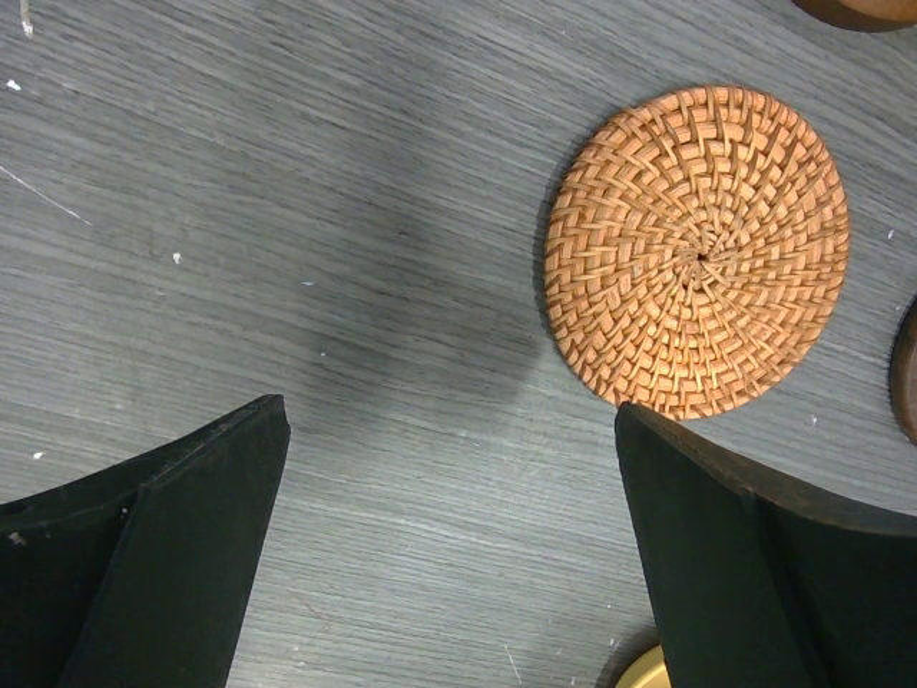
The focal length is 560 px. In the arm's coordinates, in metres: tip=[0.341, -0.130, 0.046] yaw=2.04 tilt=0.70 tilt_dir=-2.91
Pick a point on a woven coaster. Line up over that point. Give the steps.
Woven coaster: pixel (698, 240)
Spot straight below the gripper: (432, 379)
Gap right in the picture: about 0.083 m
Gap up in the picture: about 0.044 m
Picture right, in the arm's axes = (cos(yaw), sin(yaw)) = (cos(2.04), sin(2.04)) = (-0.452, 0.892)
Picture up, in the arm's axes = (-sin(yaw), cos(yaw)) = (-0.892, -0.452)
Move = gap right * picture right + gap up * picture up = 0.083 * (-0.452, 0.892) + 0.044 * (-0.892, -0.452) = (-0.077, 0.054) m
New position = tip + move = (0.341, -0.130) + (-0.077, 0.054) = (0.264, -0.076) m
Distance to move = sqrt((-0.077)^2 + 0.054^2) = 0.094 m
Lined up before the move (within 0.02 m)? 0.094 >= 0.02, so no
